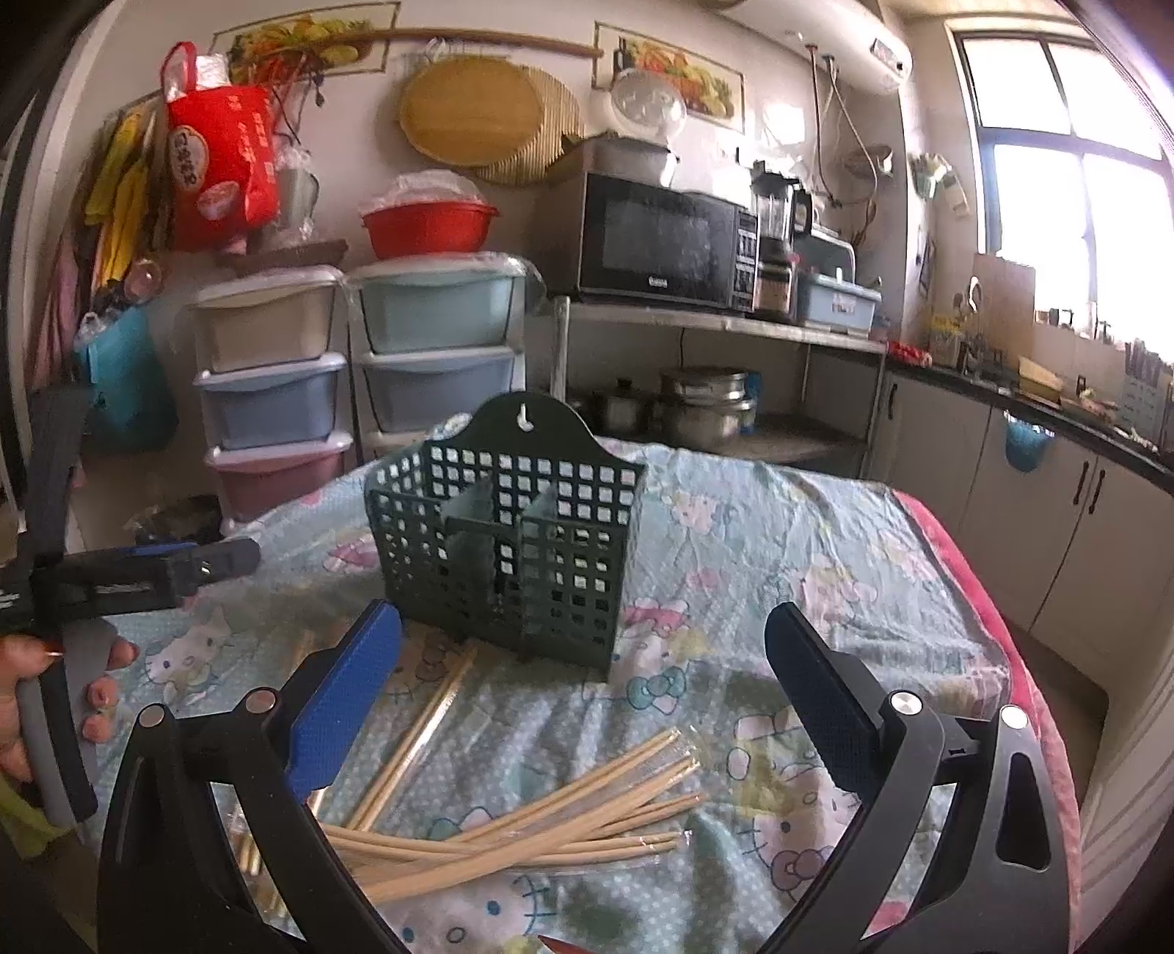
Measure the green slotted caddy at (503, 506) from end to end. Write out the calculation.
Physical span ≈ 17.1 cm
Endpoints: (473, 637), (531, 392)
Apparent span = √((531 - 473)² + (637 - 392)²) = 252 px
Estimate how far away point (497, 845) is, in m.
0.15
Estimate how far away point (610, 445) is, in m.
0.69
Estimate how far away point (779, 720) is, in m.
0.23
